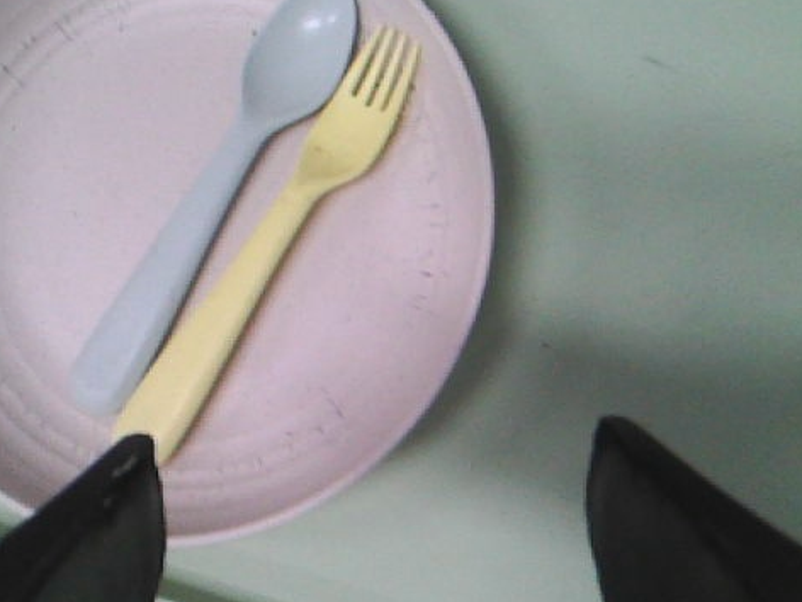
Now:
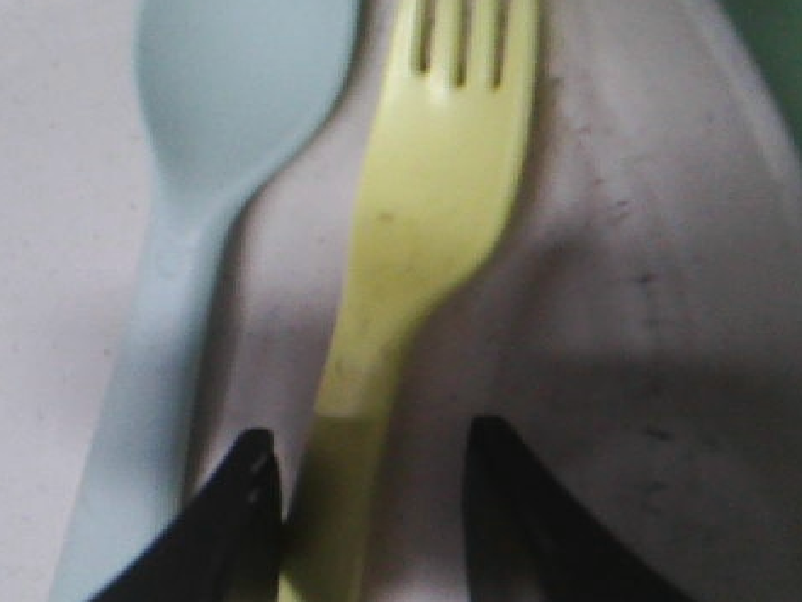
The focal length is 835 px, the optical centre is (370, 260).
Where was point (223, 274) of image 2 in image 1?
[252, 163]
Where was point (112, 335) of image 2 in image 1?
[186, 183]
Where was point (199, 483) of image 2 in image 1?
[208, 258]
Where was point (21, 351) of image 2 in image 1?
[135, 181]
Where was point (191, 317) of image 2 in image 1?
[234, 173]
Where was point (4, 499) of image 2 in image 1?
[98, 253]
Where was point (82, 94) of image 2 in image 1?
[209, 74]
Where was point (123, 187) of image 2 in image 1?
[215, 117]
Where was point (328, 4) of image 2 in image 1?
[334, 61]
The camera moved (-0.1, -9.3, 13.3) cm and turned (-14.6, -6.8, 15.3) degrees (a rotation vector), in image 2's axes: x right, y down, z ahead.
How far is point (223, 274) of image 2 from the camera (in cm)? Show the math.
In image 1: (252, 163)
Lens distortion: small
Corrected for the turn = (252, 163) rotated by (14.6, 6.8, -15.3) degrees = (295, -35)
Disparity in y = -35 - 274 = -309 px
Pixels from centre = -35 - 260 = -295 px
Depth = (focal length · move down - pixels from centre · move ahead) / disparity = (835 · (-9.3) - (-295) · 13.3) / (-309) = (-7765.5 - (-3923.5)) / (-309) = -3842 / (-309) = 12.4 cm
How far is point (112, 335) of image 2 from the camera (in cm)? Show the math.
In image 1: (186, 183)
Lens distortion: small
Corrected for the turn = (186, 183) rotated by (14.6, 6.8, -15.3) degrees = (237, 6)
Disparity in y = 6 - 335 = -329 px
Pixels from centre = 6 - 260 = -254 px
Depth = (focal length · move down - pixels from centre · move ahead) / disparity = (835 · (-9.3) - (-254) · 13.3) / (-329) = (-7765.5 - (-3378.2)) / (-329) = -4387.3 / (-329) = 13.3 cm
